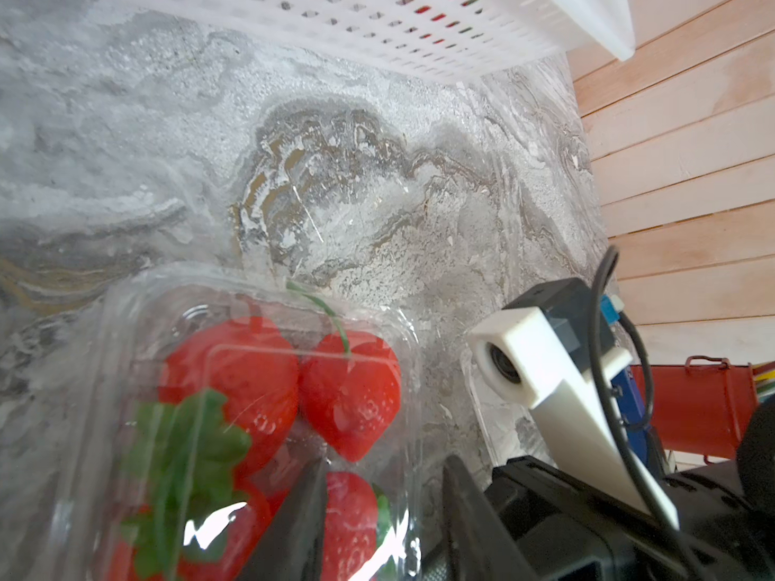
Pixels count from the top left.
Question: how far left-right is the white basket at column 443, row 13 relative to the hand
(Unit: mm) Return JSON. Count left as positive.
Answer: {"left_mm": -23}

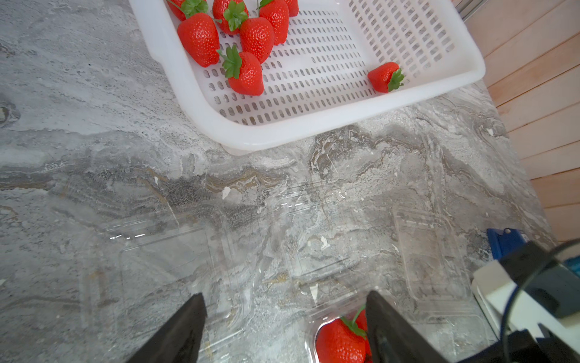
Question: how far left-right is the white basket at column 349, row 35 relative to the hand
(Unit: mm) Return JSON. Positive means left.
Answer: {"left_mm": -105}

